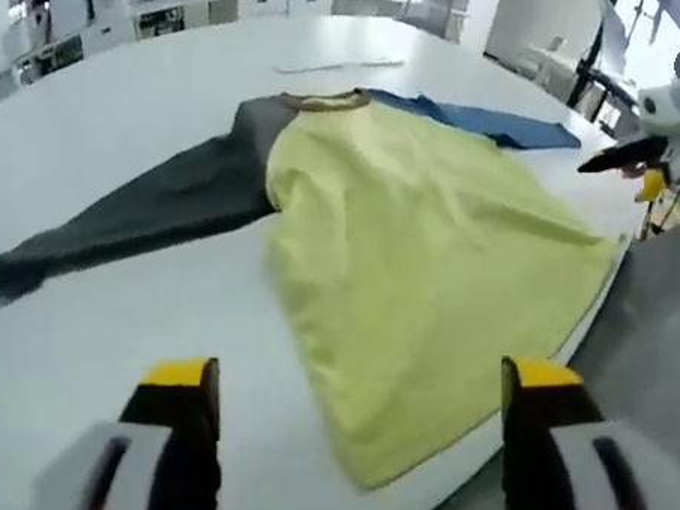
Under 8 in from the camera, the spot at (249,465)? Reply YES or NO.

YES.

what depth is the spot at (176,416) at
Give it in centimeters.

From where the picture was taken, the spot at (176,416) is about 7.3 cm away.

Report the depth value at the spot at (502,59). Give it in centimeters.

The spot at (502,59) sits 398.2 cm from the camera.

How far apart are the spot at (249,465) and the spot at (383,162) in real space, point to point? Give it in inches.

In the real scene, the spot at (249,465) and the spot at (383,162) are separated by 11.6 in, point to point.

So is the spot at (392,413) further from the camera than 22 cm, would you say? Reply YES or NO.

NO.

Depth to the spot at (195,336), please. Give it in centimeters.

From the lens, the spot at (195,336) is about 19.3 cm away.

